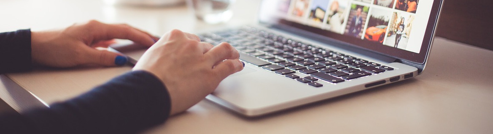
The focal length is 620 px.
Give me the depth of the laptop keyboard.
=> 740mm
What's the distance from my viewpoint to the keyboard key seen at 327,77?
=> 652mm
